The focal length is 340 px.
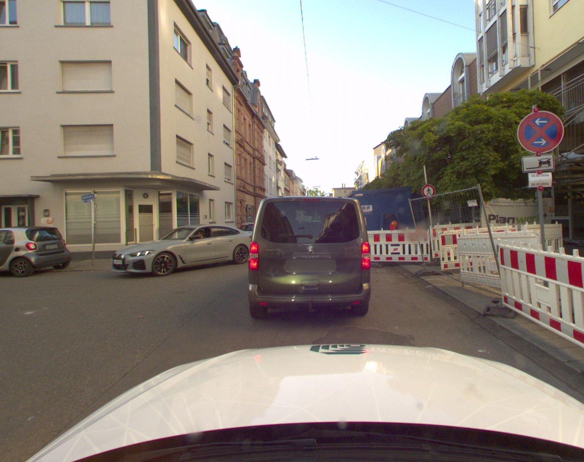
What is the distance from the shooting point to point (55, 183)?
1554cm

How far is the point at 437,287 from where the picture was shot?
272 inches

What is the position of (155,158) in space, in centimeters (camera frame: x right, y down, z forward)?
(-569, -308, 1520)

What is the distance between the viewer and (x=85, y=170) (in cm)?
1543

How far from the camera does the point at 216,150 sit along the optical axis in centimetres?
2312

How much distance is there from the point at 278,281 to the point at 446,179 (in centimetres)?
668

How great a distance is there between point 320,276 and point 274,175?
44975mm

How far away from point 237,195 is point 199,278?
18.8 m

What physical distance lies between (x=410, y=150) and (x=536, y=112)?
22.6 ft

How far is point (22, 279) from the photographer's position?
36.5ft

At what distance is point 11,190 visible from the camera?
15742 mm

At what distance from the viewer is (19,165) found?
15702 millimetres

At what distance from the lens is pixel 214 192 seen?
73.5ft

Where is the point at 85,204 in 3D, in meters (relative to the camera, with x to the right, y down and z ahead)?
(-8.59, -1.16, 15.61)

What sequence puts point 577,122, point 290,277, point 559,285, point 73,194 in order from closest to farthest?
1. point 559,285
2. point 290,277
3. point 577,122
4. point 73,194

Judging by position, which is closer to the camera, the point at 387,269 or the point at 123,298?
the point at 123,298

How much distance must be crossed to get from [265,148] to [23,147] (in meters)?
27.8

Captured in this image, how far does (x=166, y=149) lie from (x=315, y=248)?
13.2m

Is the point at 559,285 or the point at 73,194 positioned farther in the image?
the point at 73,194

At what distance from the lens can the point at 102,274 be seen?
457 inches

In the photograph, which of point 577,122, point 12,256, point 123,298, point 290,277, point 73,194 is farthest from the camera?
point 73,194

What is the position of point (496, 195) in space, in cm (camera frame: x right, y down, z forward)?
(615, -103, 942)

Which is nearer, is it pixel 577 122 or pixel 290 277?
pixel 290 277
